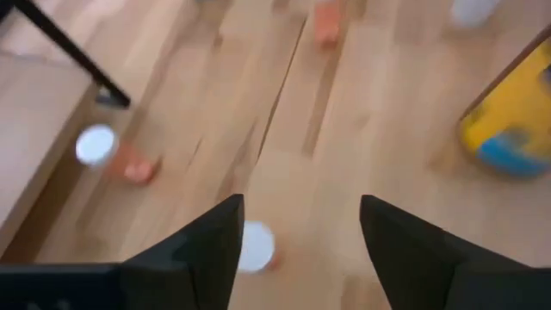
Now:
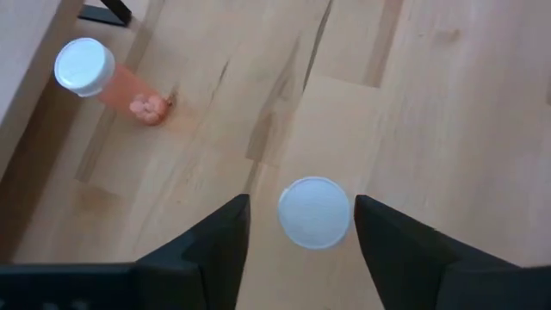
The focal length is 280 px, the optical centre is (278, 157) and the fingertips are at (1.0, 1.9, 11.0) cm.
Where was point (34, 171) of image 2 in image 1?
[38, 225]
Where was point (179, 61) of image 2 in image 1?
[165, 136]
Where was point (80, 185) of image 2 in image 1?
[77, 235]
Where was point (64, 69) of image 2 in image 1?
[82, 149]
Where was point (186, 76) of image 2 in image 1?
[170, 147]
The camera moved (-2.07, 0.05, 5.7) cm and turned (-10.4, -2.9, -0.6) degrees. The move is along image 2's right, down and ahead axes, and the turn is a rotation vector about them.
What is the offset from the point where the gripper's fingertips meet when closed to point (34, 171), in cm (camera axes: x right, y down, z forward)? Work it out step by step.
In image 1: (38, 225)
Lens distortion: small
Corrected for the turn = (38, 225) rotated by (10.4, 2.9, 0.6) degrees = (67, 169)
Parallax in x = 67 − 34 = 33 px
Pixels from centre = 67 − 278 = -211 px
Depth = (focal length × move right − pixels from centre × move ahead) ÷ parallax = (280 × (-2.07) − (-211) × 5.7) ÷ 33 = (-579.6 − (-1202.7)) ÷ 33 = 623.1 ÷ 33 = 18.9 cm
Right of the camera ≈ -16.7 cm
Down from the camera ≈ 1.0 cm
From the fingertips = (right, down, depth) − fingertips = (-16.7, 1.0, 18.9) − (1.0, 1.9, 11.0) = (-17.7, -0.9, 7.9) cm
Is that point where the fingertips would close? no
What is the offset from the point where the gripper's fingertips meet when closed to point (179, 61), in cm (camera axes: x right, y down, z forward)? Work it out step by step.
In image 1: (165, 136)
Lens distortion: small
Corrected for the turn = (165, 136) rotated by (10.4, 2.9, 0.6) degrees = (178, 83)
Parallax in y = 83 − 61 = 22 px
Pixels from centre = 83 − 157 = -74 px
Depth = (focal length × move down − pixels from centre × move ahead) ÷ parallax = (280 × 0.05 − (-74) × 5.7) ÷ 22 = (14 − (-421.8)) ÷ 22 = 435.8 ÷ 22 = 19.8 cm
Right of the camera = (x − centre x) × depth ÷ focal length = (179 − 278) × 19.8 ÷ 280 = -7.0 cm
Down from the camera = (y − centre y) × depth ÷ focal length = (61 − 157) × 19.8 ÷ 280 = -6.8 cm
From the fingertips = (right, down, depth) − fingertips = (-7.0, -6.8, 19.8) − (1.0, 1.9, 11.0) = (-8.0, -8.7, 8.8) cm
Is that point where the fingertips would close? no
